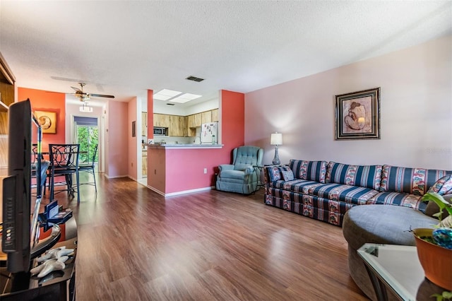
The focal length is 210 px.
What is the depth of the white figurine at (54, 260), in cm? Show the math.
Endpoints: (31, 269), (73, 254)
True size ≈ 18.7 cm
Size in pixels = √((73 − 31)² + (269 − 254)²) = 45 px
Depth = focal length × true size / size in pixels = 210 × 18.7 / 45 = 87.3 cm
